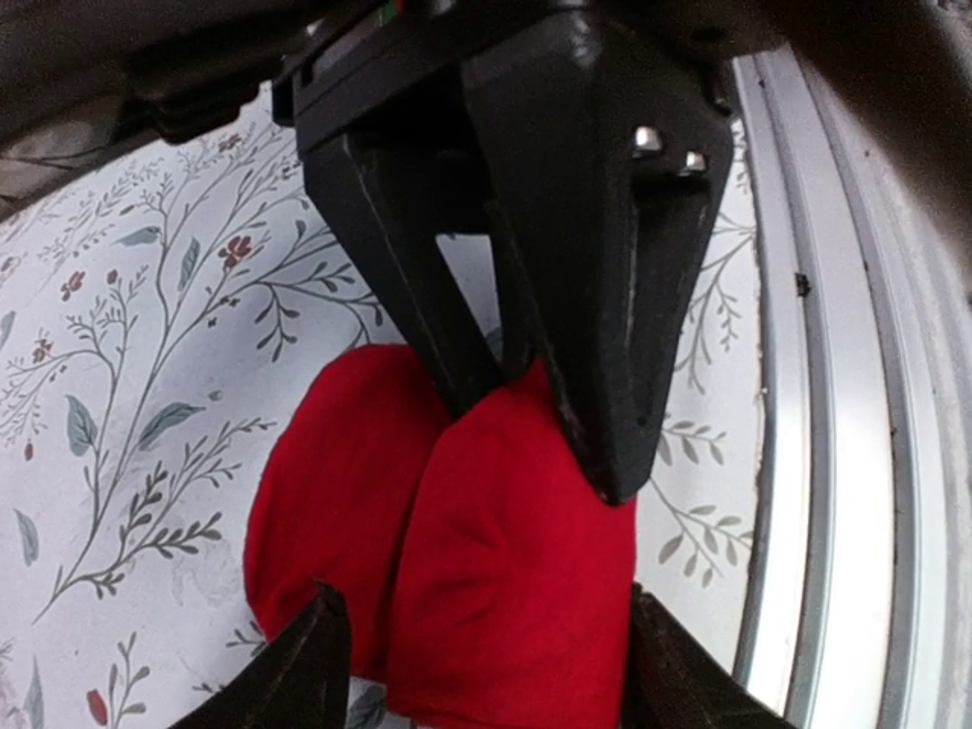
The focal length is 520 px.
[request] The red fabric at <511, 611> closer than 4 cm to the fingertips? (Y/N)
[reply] Y
